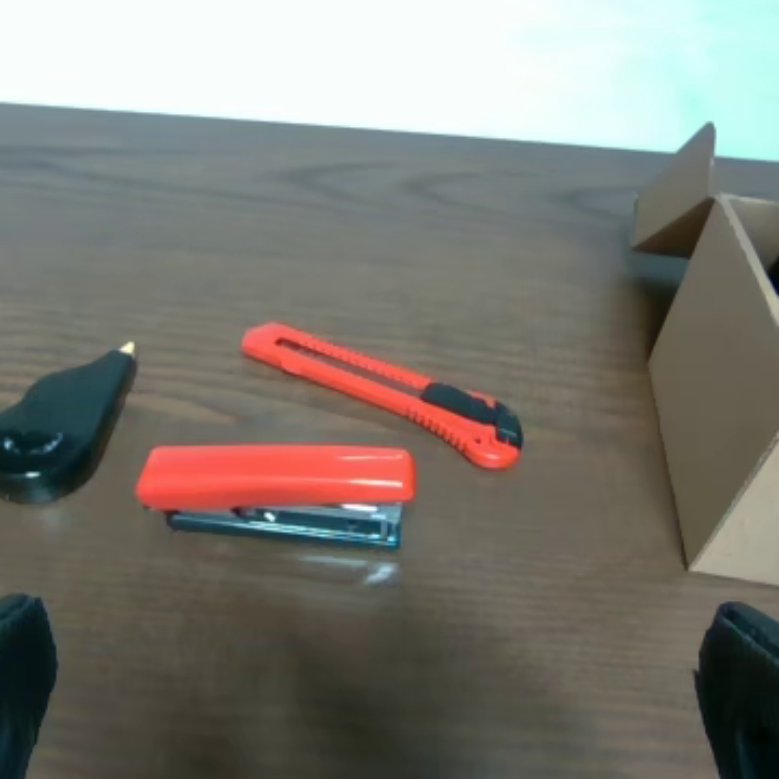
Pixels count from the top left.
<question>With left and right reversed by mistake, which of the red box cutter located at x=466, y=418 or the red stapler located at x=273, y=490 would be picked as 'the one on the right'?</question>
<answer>The red stapler</answer>
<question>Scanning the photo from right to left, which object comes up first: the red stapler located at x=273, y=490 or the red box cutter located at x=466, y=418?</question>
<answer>The red box cutter</answer>
